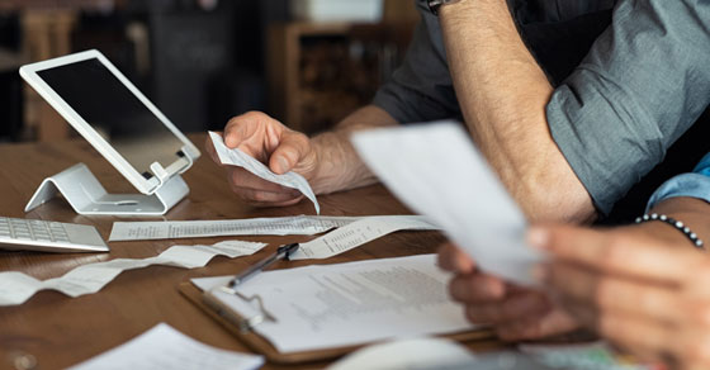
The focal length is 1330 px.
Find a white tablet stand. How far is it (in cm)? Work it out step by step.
Location: (105, 202)
Edge pixels: (36, 191), (185, 195)
Apparent size = √((185 − 36)² + (195 − 191)²) = 149 px
True size ≈ 17.0 cm
Depth = focal length × true size ÷ apparent size = 1330 × 17.0 ÷ 149 = 151.7 cm
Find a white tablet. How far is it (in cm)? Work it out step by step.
Location: (113, 117)
Edge pixels: (43, 61), (183, 171)
Apparent size = √((183 − 43)² + (171 − 61)²) = 178 px
True size ≈ 20.4 cm
Depth = focal length × true size ÷ apparent size = 1330 × 20.4 ÷ 178 = 152.4 cm
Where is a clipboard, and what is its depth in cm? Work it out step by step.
Location: (269, 350)
Edge pixels: (178, 289), (490, 340)
Apparent size = √((490 − 178)² + (340 − 289)²) = 316 px
True size ≈ 25.3 cm
Depth = focal length × true size ÷ apparent size = 1330 × 25.3 ÷ 316 = 106.5 cm
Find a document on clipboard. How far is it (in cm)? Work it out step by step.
Location: (339, 306)
Edge pixels: (212, 311), (488, 333)
Apparent size = √((488 − 212)² + (333 − 311)²) = 277 px
True size ≈ 22.9 cm
Depth = focal length × true size ÷ apparent size = 1330 × 22.9 ÷ 277 = 110.0 cm
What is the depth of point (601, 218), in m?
1.335
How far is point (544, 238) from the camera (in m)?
0.891
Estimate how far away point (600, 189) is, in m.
1.290
